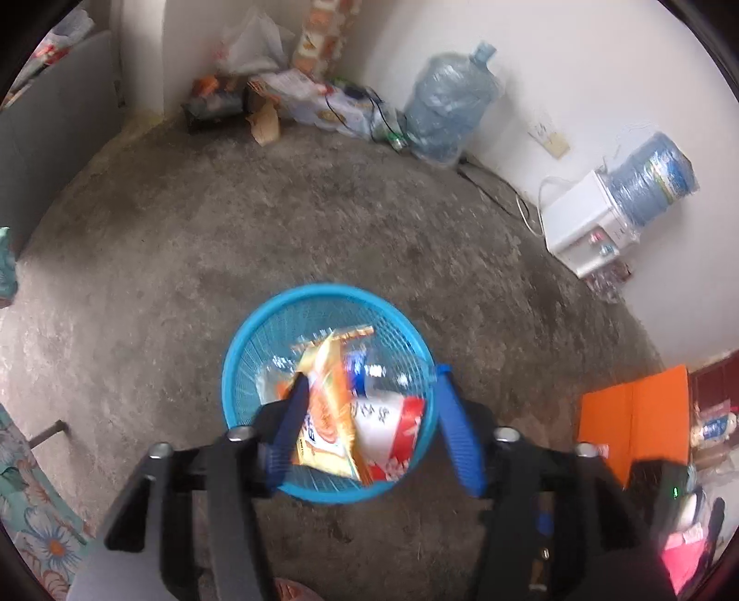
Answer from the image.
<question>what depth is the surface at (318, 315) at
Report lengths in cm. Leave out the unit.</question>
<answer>36</answer>
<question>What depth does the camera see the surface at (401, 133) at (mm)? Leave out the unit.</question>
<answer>803</answer>
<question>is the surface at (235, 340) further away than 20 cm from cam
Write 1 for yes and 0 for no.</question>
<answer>1</answer>
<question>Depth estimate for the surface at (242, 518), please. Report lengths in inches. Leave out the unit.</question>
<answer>2</answer>
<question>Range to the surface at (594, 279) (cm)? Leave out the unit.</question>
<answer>102</answer>
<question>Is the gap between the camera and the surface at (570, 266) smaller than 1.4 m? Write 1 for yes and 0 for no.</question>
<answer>1</answer>
